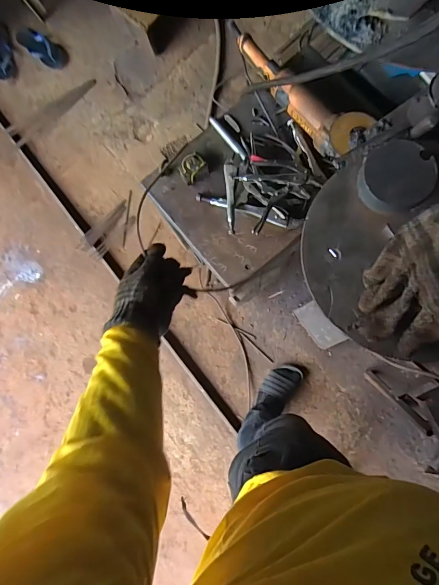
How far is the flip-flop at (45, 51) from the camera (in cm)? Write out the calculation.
Edge pixels: (20, 30), (66, 65)
Real size ≈ 23.5 cm
Size in pixels = √((66 - 20)² + (65 - 30)²) = 58 px
Focal length ≈ 350 px
Distance from the camera = focal length × real size / size in pixels = 350 × 23.5 / 58 = 141.8 cm
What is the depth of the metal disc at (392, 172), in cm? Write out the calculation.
Edge pixels: (357, 176), (437, 176)
Real size ≈ 8.7 cm
Size in pixels = 437 - 357 = 80 px
Distance from the camera = focal length × real size / size in pixels = 350 × 8.7 / 80 = 38.1 cm
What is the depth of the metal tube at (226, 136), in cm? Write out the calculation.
Edge pixels: (210, 117), (246, 159)
Real size ≈ 12.2 cm
Size in pixels = √((246 - 210)² + (159 - 117)²) = 55 px
Distance from the camera = focal length × real size / size in pixels = 350 × 12.2 / 55 = 77.6 cm
